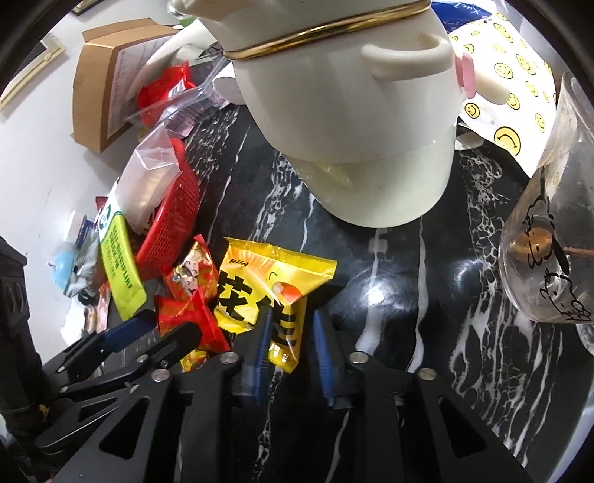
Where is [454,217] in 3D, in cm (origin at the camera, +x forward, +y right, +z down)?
(11.7, 10.2, -2.3)

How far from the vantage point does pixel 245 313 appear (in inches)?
5.61

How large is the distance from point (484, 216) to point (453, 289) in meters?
0.054

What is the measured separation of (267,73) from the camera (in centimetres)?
5.1

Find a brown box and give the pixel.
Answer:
[100,97]

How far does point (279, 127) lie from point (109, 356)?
1.361 ft

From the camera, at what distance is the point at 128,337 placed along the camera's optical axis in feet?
0.473

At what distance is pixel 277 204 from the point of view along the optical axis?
18.2 centimetres

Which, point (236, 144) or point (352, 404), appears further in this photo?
point (236, 144)

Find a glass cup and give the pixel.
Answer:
(550, 241)

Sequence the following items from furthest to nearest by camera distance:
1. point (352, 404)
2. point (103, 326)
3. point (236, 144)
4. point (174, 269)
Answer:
point (103, 326)
point (236, 144)
point (174, 269)
point (352, 404)

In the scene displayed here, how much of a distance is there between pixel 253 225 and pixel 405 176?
13.2 centimetres

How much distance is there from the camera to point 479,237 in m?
0.106

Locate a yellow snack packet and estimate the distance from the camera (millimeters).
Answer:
(267, 282), 134 millimeters

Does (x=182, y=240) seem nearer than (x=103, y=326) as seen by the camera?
Yes

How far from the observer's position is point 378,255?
13.4cm

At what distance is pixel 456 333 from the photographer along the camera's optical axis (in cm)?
9.9

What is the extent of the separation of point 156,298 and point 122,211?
85mm

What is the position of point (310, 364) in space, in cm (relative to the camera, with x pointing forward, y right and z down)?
(13.3, 1.1, 7.0)

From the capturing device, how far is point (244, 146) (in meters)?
0.230
